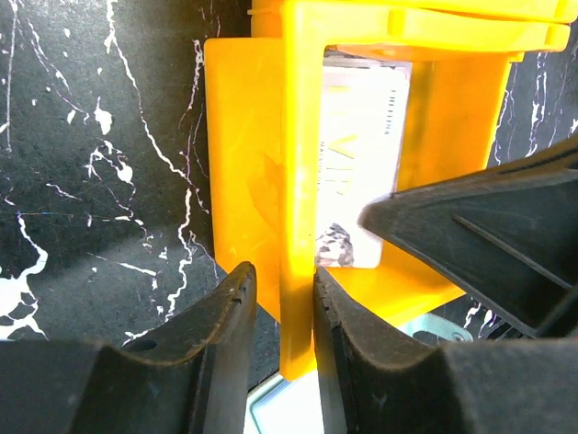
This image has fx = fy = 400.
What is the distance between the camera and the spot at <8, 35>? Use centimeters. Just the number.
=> 12.5
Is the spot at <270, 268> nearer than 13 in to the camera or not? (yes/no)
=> Yes.
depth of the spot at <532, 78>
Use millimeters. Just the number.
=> 308
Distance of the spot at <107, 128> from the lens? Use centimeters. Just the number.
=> 15.0
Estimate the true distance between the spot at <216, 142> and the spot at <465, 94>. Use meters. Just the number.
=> 0.148
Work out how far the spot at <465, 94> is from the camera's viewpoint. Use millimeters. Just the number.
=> 223
